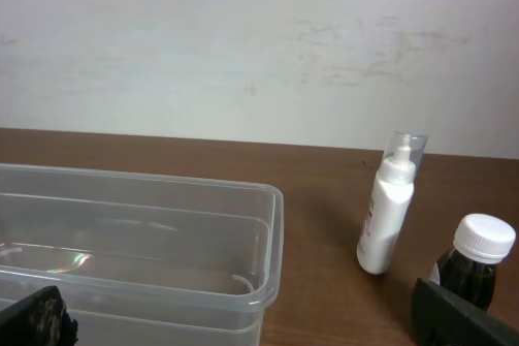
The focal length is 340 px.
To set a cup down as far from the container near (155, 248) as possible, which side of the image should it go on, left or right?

right

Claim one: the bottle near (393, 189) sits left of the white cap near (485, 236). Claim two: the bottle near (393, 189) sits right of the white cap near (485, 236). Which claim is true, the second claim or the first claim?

the first claim

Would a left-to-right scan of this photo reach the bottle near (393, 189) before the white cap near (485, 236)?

yes

